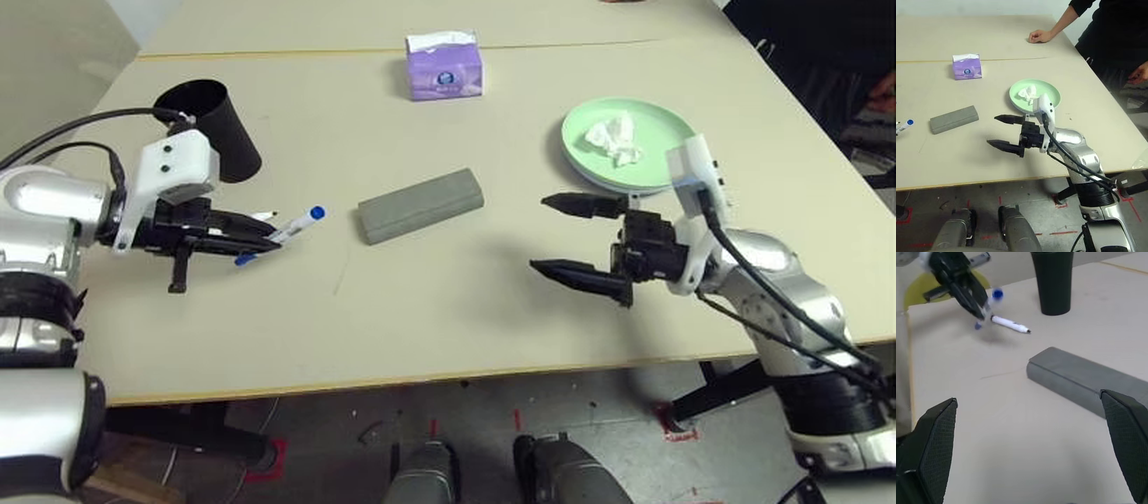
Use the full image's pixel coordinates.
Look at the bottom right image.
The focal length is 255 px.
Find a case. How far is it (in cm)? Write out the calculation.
Location: (1093, 381)
Edge pixels: (1085, 408), (1101, 364)
Apparent size = sqrt((1101 - 1085)^2 + (408 - 364)^2) = 47 px
Physical size ≈ 5.7 cm
Depth = focal length * physical size / apparent size = 255 * 5.7 / 47 = 30.9 cm
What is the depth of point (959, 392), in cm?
35.9
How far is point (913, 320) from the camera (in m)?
0.630
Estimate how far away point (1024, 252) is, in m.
1.091
